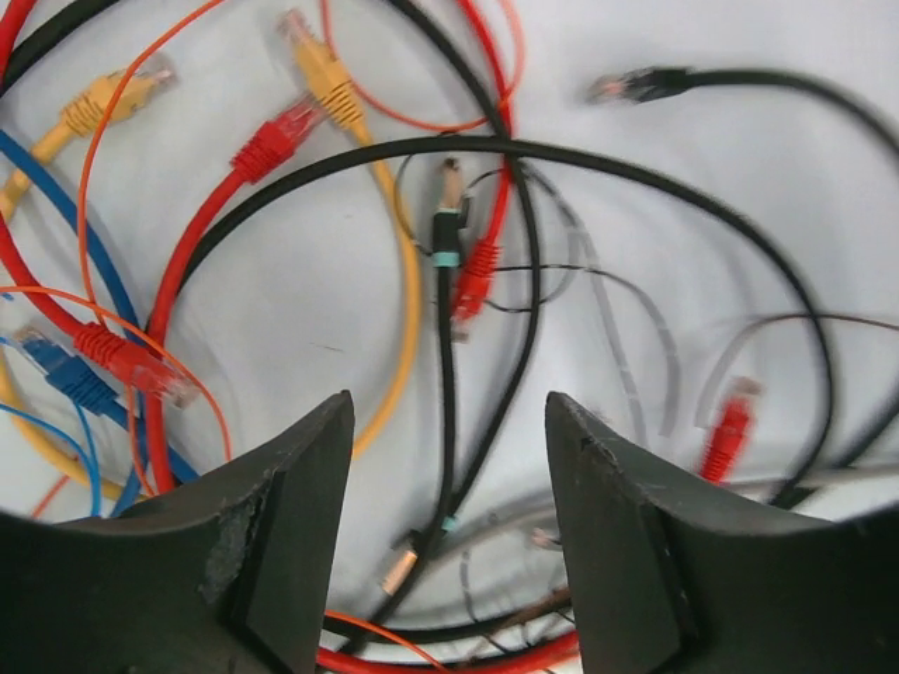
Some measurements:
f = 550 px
In a NumPy image array indexed as img[row, col] with row 0 at the top, is the row index of the small plug at [644, 84] smaller than that of the red plug at [728, 438]? Return JSON.
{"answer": "yes"}

Turn the image a quarter turn anticlockwise: which of the small plug at [644, 84] or the red plug at [728, 438] is then nearer the left-hand edge? Return JSON.
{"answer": "the small plug"}

Should a hand pushing the small plug at [644, 84] toward the gripper rest on its left side, camera's view? Return JSON.
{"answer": "no"}

Moving the red plug at [728, 438] away from the photo's centre by pulling: which side is the puller on, left or right? Return JSON.
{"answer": "right"}

